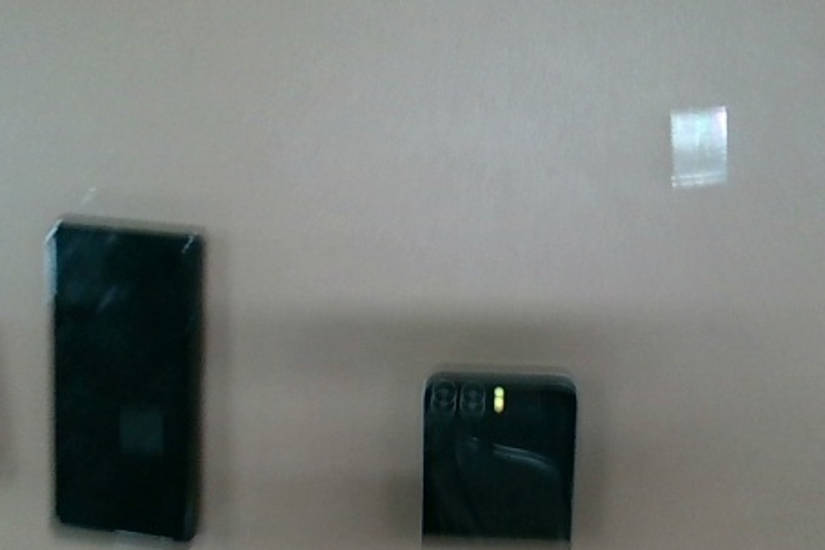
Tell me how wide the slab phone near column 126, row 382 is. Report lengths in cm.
Around 7.2 centimetres across.
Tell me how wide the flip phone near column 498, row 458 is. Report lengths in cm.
Around 6.9 centimetres across.
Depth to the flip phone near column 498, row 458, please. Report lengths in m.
Roughly 0.321 metres.
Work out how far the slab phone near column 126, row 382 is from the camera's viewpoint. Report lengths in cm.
33.3 centimetres, roughly.
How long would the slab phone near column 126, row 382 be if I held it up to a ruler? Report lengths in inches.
around 5.9 inches
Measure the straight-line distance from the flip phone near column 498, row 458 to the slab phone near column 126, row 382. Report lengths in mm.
Roughly 179 millimetres in a straight line.
